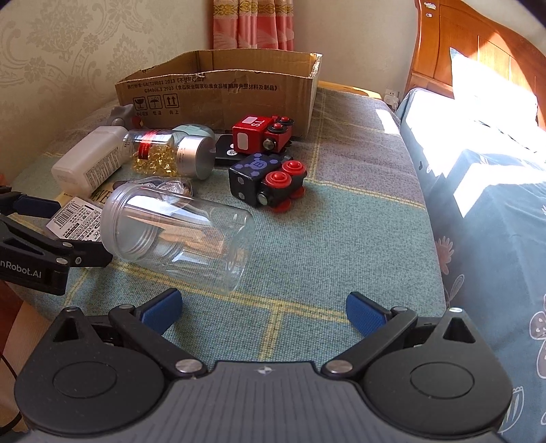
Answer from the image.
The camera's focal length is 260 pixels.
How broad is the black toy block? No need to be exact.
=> 64 mm
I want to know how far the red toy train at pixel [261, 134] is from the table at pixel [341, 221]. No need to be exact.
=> 106 mm
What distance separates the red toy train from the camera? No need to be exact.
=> 220 mm
